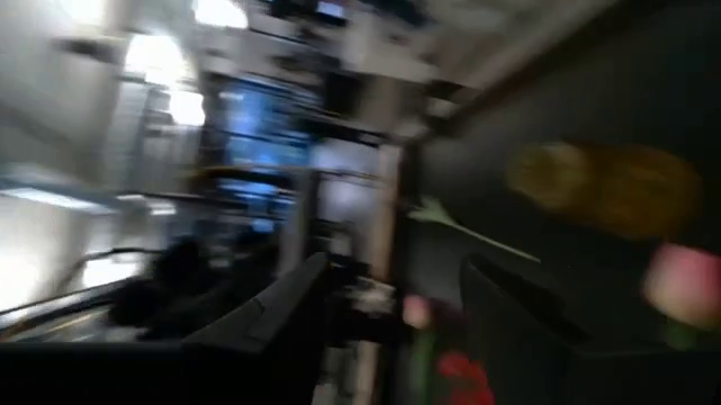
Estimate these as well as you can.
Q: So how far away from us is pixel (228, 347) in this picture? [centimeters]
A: 5.5 centimeters.
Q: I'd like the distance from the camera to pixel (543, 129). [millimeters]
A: 390 millimeters.
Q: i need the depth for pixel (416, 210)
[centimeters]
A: 64.9 centimeters.
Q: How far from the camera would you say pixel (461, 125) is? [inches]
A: 22.0 inches.
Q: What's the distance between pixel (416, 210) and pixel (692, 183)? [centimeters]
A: 42.5 centimeters.
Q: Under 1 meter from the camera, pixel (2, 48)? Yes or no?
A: No.
